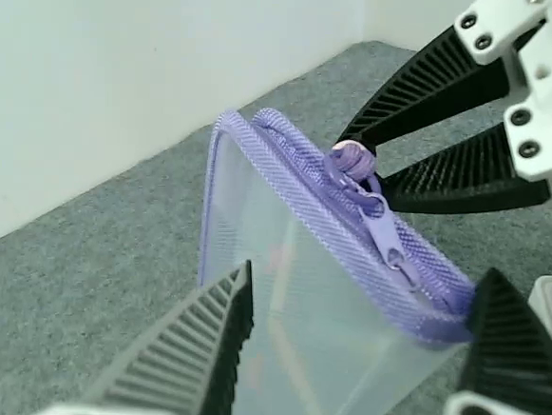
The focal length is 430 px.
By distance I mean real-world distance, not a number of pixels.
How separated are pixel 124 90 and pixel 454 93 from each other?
0.482 meters

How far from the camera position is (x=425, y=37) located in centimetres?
72.4

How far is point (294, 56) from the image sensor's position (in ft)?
2.382

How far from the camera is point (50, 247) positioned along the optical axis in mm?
424

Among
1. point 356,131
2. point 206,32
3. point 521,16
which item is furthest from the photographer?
point 206,32

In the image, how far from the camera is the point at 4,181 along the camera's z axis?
49.3 centimetres

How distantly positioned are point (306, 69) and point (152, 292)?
520 millimetres

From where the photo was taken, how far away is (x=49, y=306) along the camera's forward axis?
37.0 cm

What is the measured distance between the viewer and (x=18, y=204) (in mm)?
485

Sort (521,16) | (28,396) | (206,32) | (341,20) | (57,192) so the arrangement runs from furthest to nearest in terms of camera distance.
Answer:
1. (341,20)
2. (206,32)
3. (57,192)
4. (28,396)
5. (521,16)

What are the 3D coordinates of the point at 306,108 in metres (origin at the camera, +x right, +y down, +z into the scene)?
(0.039, -0.126, 0.546)

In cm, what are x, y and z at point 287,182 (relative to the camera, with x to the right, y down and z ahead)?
(0.4, -0.9, 14.9)

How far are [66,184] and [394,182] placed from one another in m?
0.453

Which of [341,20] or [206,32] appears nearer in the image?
[206,32]

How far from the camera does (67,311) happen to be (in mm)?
363

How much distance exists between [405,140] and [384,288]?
37.7 centimetres

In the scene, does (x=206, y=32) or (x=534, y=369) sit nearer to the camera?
(x=534, y=369)

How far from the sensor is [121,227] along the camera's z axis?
43.0 cm

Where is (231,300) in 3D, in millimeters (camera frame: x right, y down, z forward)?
(-11, 23, 108)

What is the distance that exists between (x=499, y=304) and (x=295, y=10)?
0.678 meters

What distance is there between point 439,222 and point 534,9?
0.267m

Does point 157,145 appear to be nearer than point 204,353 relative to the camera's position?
No

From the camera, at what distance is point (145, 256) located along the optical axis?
397 millimetres
